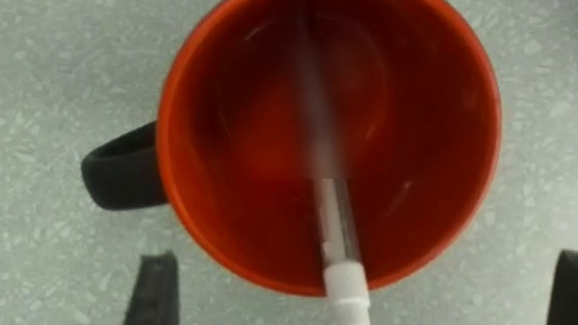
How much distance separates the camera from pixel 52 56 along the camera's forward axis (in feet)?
0.844

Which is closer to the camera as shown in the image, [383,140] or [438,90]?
[438,90]

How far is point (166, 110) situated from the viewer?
178 mm

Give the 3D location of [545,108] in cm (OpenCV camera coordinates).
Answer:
(9.5, -2.0, 27.5)

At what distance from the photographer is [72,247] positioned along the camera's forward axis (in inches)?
10.88

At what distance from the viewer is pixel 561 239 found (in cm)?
28.9

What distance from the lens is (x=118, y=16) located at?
255mm

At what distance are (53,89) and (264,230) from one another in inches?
4.00

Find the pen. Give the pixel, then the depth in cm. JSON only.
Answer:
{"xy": [336, 217], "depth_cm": 19.9}

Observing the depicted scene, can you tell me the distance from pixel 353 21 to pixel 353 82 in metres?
0.022

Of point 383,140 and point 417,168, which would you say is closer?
point 417,168

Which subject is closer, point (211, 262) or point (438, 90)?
point (438, 90)

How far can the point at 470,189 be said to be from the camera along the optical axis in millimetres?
196

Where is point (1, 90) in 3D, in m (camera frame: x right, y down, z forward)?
(-0.108, -0.027, 0.259)

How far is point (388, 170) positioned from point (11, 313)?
16.4cm

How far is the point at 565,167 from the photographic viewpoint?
281 mm

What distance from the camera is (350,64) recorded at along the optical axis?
257mm
